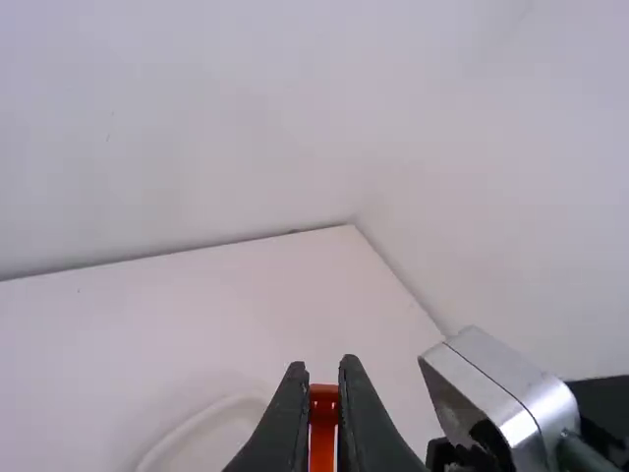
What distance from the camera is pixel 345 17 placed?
0.495m

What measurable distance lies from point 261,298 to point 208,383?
0.612 ft

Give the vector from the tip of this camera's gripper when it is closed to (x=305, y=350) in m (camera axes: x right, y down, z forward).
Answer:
(-0.030, 0.148, 0.538)

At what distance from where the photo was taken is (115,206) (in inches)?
19.16

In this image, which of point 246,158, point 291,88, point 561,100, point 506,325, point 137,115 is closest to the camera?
point 137,115

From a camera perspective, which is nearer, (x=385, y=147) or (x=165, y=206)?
(x=165, y=206)

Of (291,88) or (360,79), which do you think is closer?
(291,88)

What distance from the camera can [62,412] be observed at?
388 mm

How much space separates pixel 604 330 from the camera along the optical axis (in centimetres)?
71.3

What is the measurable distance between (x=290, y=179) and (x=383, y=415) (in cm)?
65.1

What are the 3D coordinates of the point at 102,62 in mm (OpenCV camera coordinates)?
(-202, -163, 349)

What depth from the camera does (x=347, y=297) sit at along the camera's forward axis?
800 mm

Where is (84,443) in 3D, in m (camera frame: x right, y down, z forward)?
(-0.239, 0.204, 0.380)

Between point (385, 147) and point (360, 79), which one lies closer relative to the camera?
point (360, 79)

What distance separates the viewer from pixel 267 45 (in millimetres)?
453

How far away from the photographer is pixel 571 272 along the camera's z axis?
0.737 metres

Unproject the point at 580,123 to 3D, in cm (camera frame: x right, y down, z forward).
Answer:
(47.7, -21.6, 70.4)

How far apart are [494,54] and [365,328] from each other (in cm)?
61.8

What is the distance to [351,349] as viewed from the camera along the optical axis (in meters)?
0.699

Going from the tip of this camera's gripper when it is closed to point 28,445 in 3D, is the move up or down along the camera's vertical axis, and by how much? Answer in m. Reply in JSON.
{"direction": "down", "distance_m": 0.158}

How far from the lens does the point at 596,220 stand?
703 millimetres

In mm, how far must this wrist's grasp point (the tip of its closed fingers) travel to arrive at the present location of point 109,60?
381

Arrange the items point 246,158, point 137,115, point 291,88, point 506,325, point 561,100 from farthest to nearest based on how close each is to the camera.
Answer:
1. point 506,325
2. point 561,100
3. point 246,158
4. point 291,88
5. point 137,115

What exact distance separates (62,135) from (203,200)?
228 millimetres

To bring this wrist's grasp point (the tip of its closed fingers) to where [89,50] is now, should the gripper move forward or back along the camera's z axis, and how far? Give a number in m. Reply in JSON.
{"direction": "forward", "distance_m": 0.240}

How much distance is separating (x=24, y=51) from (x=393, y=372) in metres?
0.686

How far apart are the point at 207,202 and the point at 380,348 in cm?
42.6
